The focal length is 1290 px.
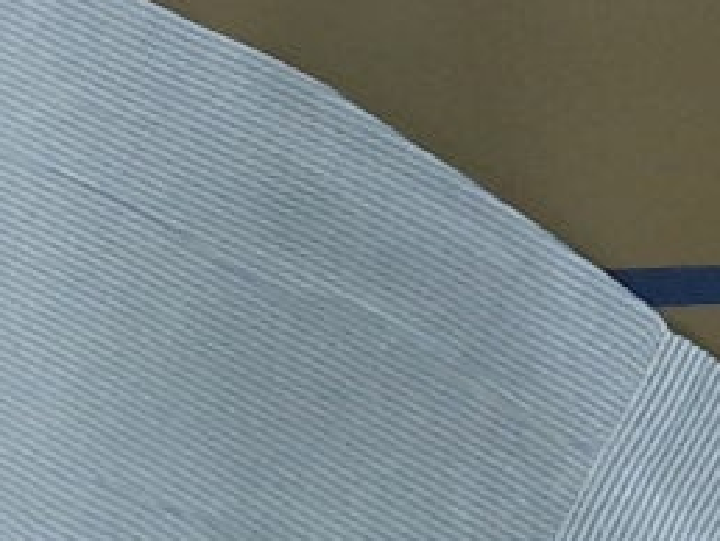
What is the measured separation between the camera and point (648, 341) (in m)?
0.32

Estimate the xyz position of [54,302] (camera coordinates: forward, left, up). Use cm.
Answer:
(34.8, 7.9, -0.8)

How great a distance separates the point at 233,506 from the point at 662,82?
0.15 m

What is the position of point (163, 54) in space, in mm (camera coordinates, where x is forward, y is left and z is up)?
(342, 50, 56)

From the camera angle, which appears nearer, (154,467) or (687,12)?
(687,12)

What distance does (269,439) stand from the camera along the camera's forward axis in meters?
0.34

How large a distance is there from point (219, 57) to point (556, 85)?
0.286 feet

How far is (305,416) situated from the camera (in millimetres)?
337

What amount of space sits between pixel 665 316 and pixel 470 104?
0.07m

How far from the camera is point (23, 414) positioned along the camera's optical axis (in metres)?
0.35

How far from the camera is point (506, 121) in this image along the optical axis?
32.5cm

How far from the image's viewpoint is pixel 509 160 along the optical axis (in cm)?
32.4

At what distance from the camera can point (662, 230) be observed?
1.039 feet

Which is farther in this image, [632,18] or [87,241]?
[87,241]

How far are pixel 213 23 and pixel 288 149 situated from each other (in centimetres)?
3.9

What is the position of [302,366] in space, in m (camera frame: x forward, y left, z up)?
(0.336, 0.014, -0.025)

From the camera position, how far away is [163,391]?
1.125 feet

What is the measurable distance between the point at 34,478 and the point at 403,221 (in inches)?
4.67

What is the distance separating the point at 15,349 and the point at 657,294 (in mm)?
168

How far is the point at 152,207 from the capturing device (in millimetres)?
342

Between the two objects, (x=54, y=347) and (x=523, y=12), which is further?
(x=54, y=347)
